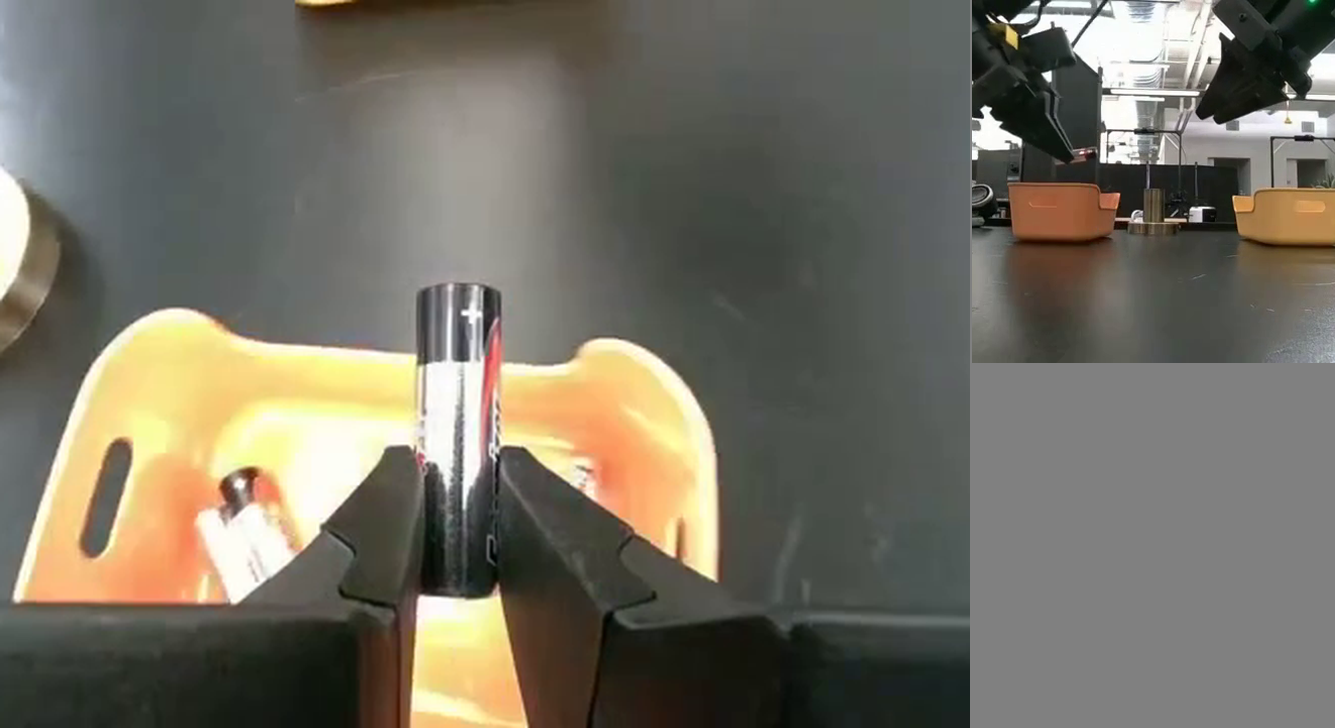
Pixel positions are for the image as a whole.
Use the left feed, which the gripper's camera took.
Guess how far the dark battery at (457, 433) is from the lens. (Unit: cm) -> 10.1 centimeters.
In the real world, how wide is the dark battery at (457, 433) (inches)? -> 0.5 inches.
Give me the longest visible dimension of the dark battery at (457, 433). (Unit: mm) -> 48 millimeters.
